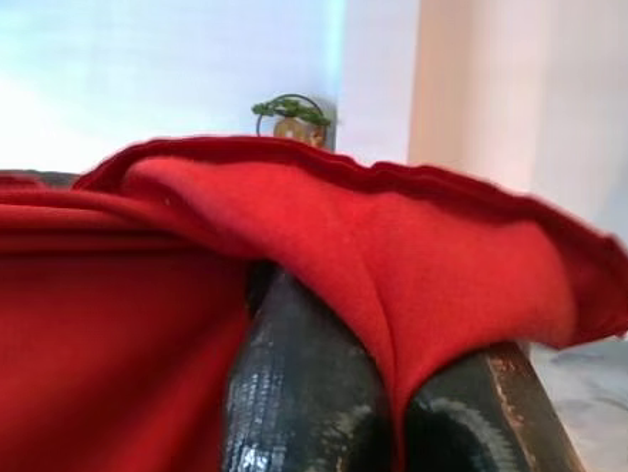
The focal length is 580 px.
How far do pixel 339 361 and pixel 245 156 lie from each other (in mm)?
43

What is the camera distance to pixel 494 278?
6.7 cm

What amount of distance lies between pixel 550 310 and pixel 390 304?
0.019m

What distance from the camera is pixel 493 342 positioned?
62 mm

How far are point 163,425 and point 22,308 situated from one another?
0.096 ft

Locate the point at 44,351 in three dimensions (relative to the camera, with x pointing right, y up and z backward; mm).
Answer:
(-42, -18, -86)

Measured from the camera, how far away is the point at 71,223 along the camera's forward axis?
0.087 metres

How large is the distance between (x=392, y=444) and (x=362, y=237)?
2.4cm

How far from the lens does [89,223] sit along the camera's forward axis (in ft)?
0.286

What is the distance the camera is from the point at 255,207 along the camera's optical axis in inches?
2.80

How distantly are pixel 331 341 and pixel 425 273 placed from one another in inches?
0.58

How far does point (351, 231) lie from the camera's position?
70 millimetres

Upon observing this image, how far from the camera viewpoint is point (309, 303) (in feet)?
0.204

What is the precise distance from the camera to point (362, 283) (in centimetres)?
6.3

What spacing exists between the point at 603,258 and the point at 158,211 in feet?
0.209

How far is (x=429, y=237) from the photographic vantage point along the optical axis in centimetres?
7.0

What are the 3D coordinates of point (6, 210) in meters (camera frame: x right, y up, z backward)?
(-0.048, 0.004, -0.086)

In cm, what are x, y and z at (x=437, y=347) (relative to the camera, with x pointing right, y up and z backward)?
(1.3, -1.1, -6.0)
